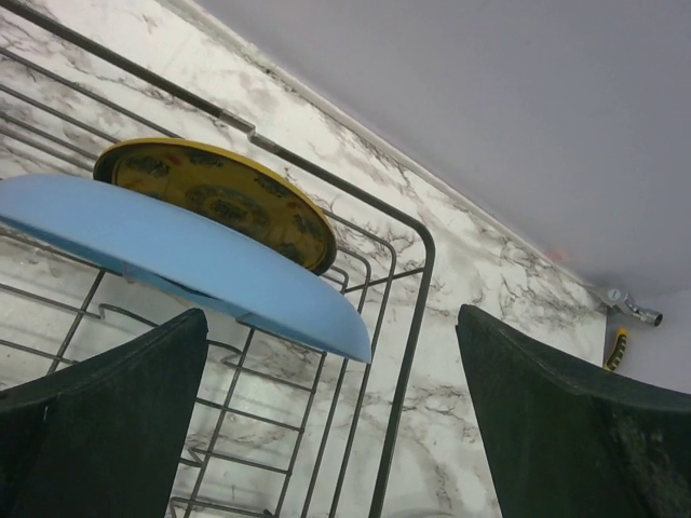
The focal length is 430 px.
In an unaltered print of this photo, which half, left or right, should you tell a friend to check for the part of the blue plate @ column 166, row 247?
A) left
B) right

A

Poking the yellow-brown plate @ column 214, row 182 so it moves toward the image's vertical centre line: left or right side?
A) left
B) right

A

